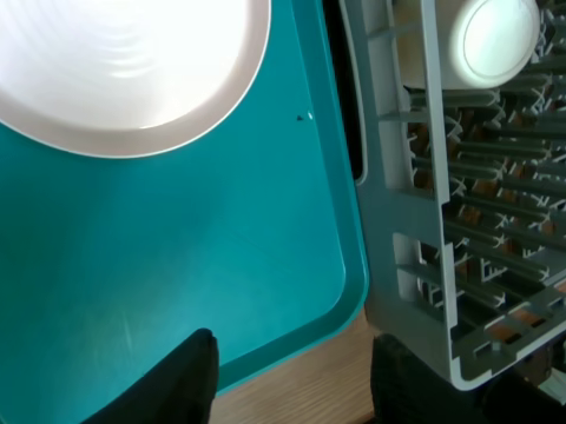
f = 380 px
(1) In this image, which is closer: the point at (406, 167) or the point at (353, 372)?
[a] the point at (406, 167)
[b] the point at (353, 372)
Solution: a
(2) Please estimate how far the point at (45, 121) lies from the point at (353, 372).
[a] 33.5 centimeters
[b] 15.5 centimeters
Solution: a
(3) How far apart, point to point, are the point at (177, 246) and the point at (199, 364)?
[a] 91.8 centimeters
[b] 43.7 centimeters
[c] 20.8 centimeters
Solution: c
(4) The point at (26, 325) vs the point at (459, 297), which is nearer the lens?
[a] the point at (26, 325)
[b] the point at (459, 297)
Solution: a
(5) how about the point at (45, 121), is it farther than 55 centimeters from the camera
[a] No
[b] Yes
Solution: a
